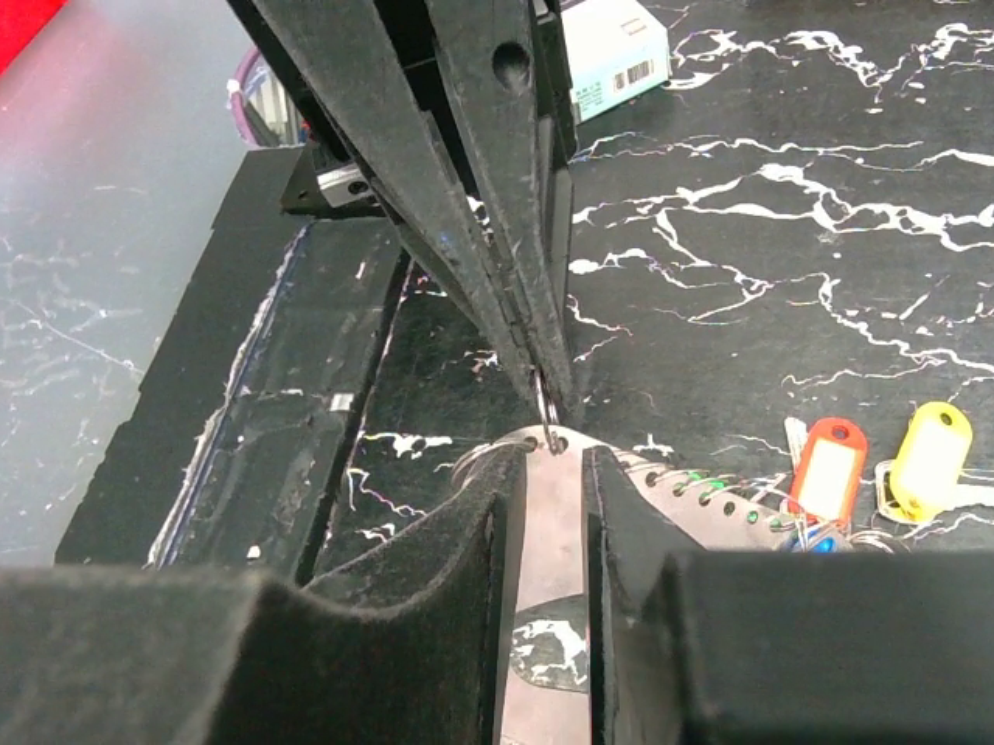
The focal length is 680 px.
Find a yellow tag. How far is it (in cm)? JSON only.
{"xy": [934, 450], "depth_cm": 24.6}
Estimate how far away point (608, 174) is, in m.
0.355
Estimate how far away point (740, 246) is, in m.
0.318
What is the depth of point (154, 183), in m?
0.419
